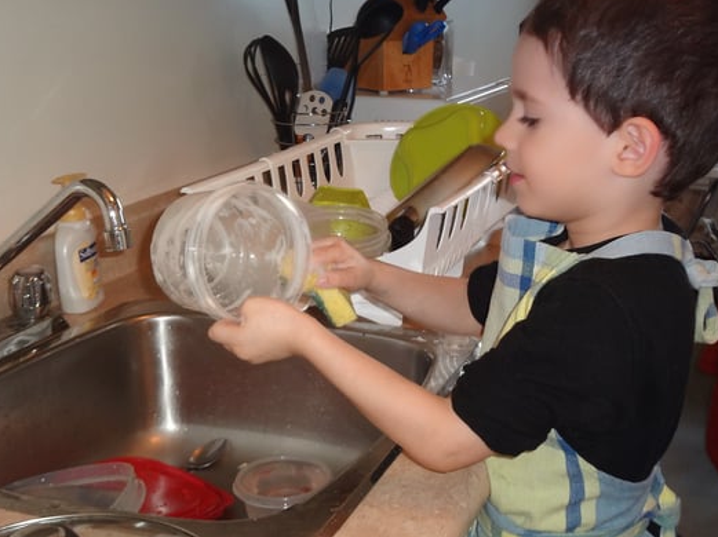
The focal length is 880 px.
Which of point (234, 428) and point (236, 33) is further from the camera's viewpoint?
point (236, 33)

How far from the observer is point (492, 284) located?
3.58 feet

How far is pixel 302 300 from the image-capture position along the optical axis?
1001 millimetres

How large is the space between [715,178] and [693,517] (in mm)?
1307

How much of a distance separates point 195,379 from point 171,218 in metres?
0.44

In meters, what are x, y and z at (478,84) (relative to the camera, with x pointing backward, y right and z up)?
(-2.89, 0.39, 0.60)

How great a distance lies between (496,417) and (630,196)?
0.26m

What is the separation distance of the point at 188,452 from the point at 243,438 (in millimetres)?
80

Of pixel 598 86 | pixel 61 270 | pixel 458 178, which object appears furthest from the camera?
pixel 458 178

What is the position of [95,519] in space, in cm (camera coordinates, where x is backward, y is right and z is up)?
(-68, -21, -20)

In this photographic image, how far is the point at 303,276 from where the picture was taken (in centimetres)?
91

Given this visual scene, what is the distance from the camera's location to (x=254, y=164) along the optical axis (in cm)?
139

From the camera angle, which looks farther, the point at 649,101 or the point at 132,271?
the point at 132,271

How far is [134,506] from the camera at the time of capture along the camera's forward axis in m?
1.01

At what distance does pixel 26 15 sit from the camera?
122cm

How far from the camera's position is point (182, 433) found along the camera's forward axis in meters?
1.29

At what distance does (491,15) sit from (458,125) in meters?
1.52

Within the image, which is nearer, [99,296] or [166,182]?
[99,296]

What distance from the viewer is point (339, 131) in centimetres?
168

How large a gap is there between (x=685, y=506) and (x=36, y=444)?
2035 millimetres

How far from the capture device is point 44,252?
127cm

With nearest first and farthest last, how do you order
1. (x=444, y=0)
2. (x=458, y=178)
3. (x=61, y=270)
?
(x=61, y=270)
(x=458, y=178)
(x=444, y=0)

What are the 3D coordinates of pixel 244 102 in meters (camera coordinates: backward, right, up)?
(-1.73, -0.23, 0.33)
